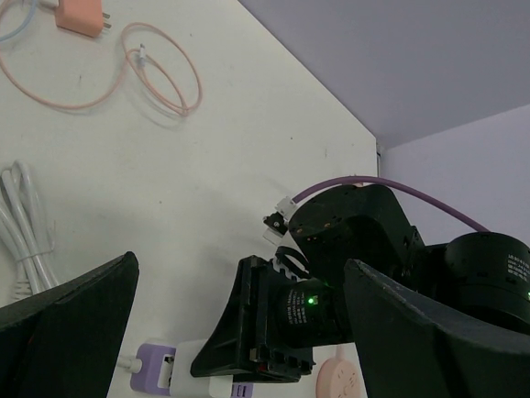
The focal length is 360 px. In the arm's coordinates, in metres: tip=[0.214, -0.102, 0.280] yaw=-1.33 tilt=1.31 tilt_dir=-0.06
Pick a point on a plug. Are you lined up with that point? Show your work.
Plug: at (83, 17)
Going straight down, the gripper lands at: (29, 296)
Gap right in the picture ≈ -0.008 m, ignoring height (the point only appears right of the landing spot because of the viewpoint)
Gap up in the picture ≈ 0.292 m
Picture right, in the arm's axes = (cos(yaw), sin(yaw)) = (cos(-1.33), sin(-1.33)) = (0.238, -0.971)
Picture up, in the arm's axes = (-sin(yaw), cos(yaw)) = (0.971, 0.238)
Move = gap right × picture right + gap up × picture up = -0.008 × (0.238, -0.971) + 0.292 × (0.971, 0.238) = (0.282, 0.077) m
Target = tip + move = (0.214, -0.102) + (0.282, 0.077) = (0.496, -0.025) m
Length of the move = √(0.282² + 0.077²) = 0.292 m
Lined up (within 0.02 m)? 0.292 ≥ 0.02, so no
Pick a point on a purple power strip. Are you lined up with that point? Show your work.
Purple power strip: at (152, 380)
Going straight down, the gripper lands at: (29, 296)
Gap right in the picture ≈ 0.118 m
Gap up in the picture ≈ -0.077 m
Picture right, in the arm's axes = (cos(yaw), sin(yaw)) = (cos(-1.33), sin(-1.33)) = (0.238, -0.971)
Picture up, in the arm's axes = (-sin(yaw), cos(yaw)) = (0.971, 0.238)
Move = gap right × picture right + gap up × picture up = 0.118 × (0.238, -0.971) + (-0.077) × (0.971, 0.238) = (-0.047, -0.133) m
Target = tip + move = (0.214, -0.102) + (-0.047, -0.133) = (0.167, -0.235) m
Length of the move = √((-0.047)² + (-0.133)²) = 0.141 m
Lined up (within 0.02 m)? 0.141 ≥ 0.02, so no
